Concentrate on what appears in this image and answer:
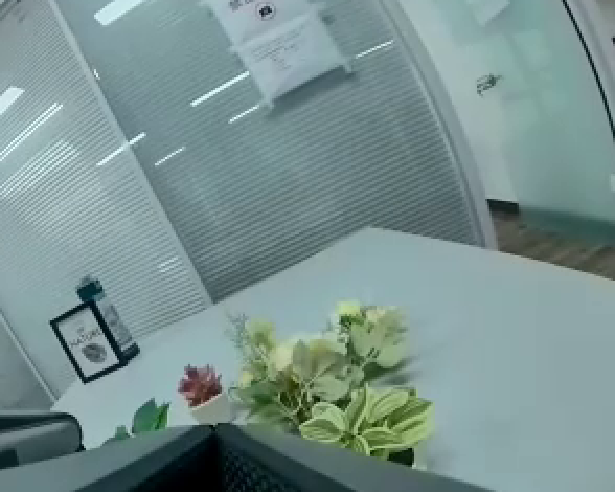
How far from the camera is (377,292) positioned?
54.8 cm

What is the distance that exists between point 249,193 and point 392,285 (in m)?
0.74

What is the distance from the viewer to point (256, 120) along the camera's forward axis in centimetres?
109.4

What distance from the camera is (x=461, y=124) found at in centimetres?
115.4

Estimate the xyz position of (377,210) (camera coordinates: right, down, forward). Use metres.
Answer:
(0.258, -0.130, 1.196)

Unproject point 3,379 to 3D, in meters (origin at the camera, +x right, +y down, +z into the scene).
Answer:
(-1.745, 0.792, 1.194)

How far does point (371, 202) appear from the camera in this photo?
1.19m

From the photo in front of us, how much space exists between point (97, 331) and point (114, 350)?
0.223ft

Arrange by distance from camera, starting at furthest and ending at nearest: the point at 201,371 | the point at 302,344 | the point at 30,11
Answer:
the point at 30,11
the point at 201,371
the point at 302,344

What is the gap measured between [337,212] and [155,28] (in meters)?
0.98

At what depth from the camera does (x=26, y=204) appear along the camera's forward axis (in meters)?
1.05

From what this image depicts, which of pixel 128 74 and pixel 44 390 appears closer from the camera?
pixel 128 74

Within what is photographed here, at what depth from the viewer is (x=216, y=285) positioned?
1.19 m

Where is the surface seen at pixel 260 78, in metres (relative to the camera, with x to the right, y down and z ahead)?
(-0.143, -0.598, 1.063)

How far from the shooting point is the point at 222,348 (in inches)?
22.89

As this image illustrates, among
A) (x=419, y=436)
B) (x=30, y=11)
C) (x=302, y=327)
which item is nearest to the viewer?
(x=419, y=436)

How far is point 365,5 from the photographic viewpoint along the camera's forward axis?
3.453ft

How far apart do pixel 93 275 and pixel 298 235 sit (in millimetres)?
886

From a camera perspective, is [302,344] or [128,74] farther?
[128,74]

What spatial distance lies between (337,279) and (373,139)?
672 mm

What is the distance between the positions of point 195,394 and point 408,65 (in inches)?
49.11

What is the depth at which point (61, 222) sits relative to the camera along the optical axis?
3.544 ft
